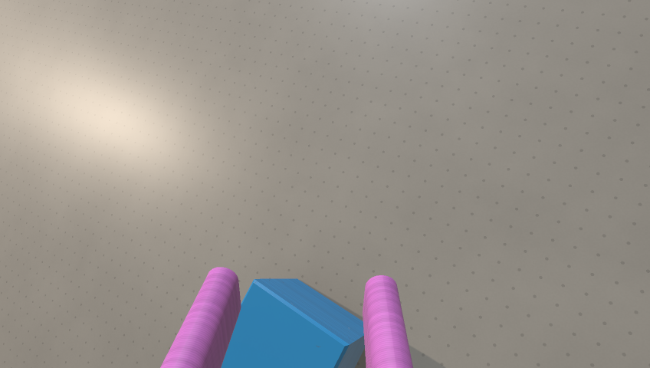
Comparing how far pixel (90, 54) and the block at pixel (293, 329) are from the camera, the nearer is the block at pixel (293, 329).
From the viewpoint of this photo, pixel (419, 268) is 20.6 cm away.
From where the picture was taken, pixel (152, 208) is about 28.1 cm away.
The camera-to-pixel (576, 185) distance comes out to 19.1 cm.
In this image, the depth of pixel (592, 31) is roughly 20.6 cm.
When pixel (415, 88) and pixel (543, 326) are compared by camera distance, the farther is pixel (415, 88).
